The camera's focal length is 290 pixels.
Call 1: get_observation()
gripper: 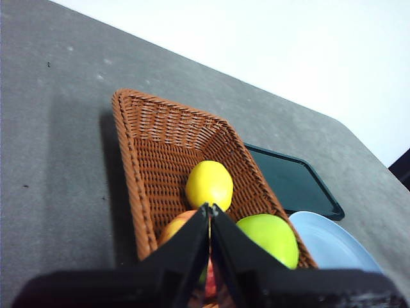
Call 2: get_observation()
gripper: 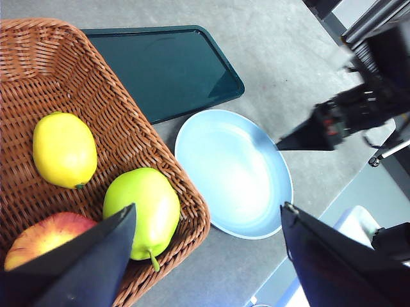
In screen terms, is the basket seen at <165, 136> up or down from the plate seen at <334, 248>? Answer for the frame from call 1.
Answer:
Up
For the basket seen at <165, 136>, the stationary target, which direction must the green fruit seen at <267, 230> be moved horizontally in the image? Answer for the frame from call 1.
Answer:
Left
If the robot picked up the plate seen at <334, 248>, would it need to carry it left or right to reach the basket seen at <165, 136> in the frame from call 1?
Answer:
Left
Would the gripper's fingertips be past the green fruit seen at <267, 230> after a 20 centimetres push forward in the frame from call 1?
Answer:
Yes
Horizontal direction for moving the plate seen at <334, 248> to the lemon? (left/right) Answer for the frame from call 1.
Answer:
Left
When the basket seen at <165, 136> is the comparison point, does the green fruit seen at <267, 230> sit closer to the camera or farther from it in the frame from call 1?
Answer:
Closer
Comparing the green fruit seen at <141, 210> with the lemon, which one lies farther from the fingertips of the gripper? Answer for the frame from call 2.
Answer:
The lemon
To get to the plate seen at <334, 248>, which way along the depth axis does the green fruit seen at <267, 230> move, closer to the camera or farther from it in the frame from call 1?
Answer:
Farther
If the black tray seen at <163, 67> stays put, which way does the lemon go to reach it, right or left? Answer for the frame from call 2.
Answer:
Right
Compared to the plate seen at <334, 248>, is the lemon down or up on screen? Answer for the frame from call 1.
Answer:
Up
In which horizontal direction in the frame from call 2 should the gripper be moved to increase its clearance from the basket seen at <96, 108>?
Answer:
Right
